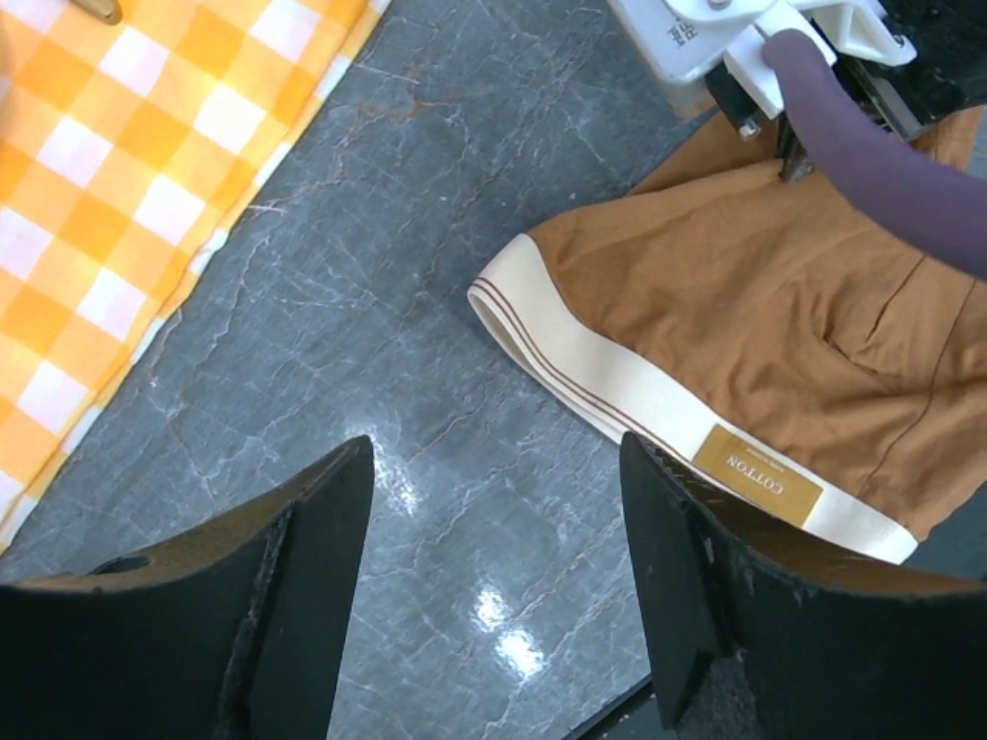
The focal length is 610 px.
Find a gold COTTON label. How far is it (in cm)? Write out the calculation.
Location: (756, 477)
Endpoints: (703, 444), (812, 511)
Span in the image = √((812 - 703)² + (511 - 444)²) = 128 px
True span ≈ 5.8 cm
Depth = focal length · true span / span in the image = 610 · 5.8 / 128 = 27.6 cm
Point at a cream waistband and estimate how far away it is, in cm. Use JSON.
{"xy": [617, 387], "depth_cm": 28.4}
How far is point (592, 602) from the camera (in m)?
0.30
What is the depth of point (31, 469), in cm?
27.4
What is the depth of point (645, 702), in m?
0.30
